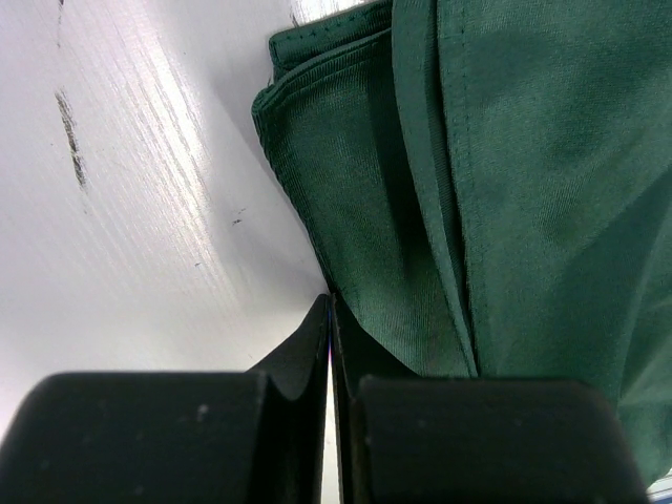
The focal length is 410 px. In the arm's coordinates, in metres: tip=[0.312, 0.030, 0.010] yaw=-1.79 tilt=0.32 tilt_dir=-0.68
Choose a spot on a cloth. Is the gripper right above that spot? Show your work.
Cloth: at (467, 151)
Where the gripper would land: (327, 302)
Offset right in the picture ≈ 0.043 m
Offset up in the picture ≈ 0.056 m
Picture right, in the arm's axes = (cos(yaw), sin(yaw)) = (cos(-1.79), sin(-1.79)) = (-0.217, -0.976)
Picture up, in the arm's axes = (-sin(yaw), cos(yaw)) = (0.976, -0.217)
Move = offset right × picture right + offset up × picture up = 0.043 × (-0.217, -0.976) + 0.056 × (0.976, -0.217) = (0.045, -0.054) m
Goal = tip + move = (0.312, 0.030) + (0.045, -0.054) = (0.357, -0.024) m
Distance to move = √(0.045² + (-0.054)²) = 0.070 m
Lined up (within 0.02 m)? 0.070 ≥ 0.02, so no
